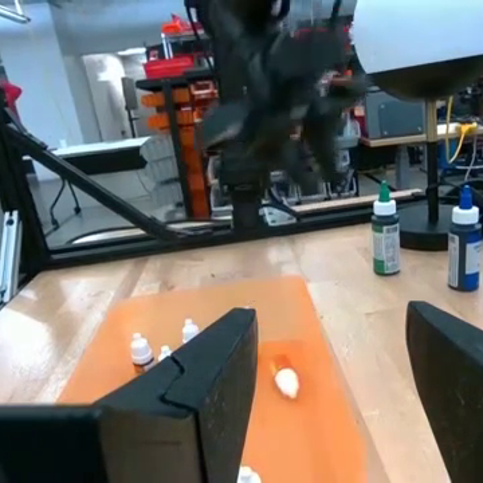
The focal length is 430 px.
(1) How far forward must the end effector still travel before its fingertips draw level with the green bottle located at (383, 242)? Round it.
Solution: 42 centimetres.
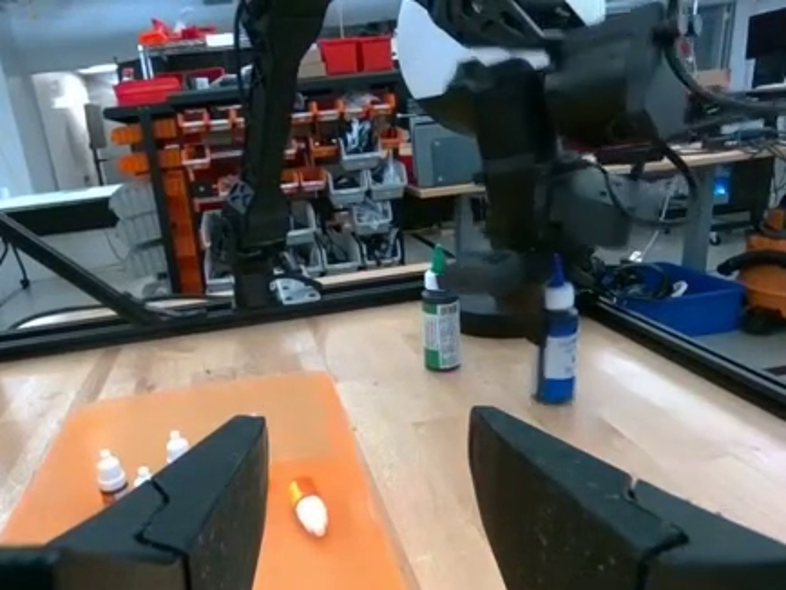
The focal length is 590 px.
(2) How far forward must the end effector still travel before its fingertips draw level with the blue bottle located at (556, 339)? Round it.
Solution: 34 centimetres.
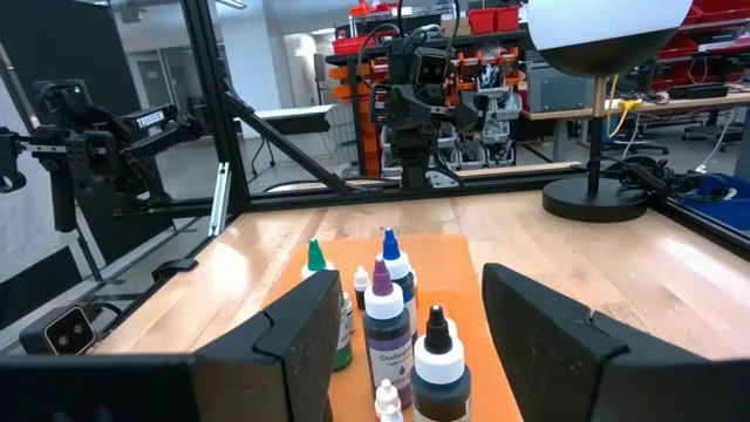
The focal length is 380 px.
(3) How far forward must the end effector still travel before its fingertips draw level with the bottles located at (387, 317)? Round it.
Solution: 12 centimetres.
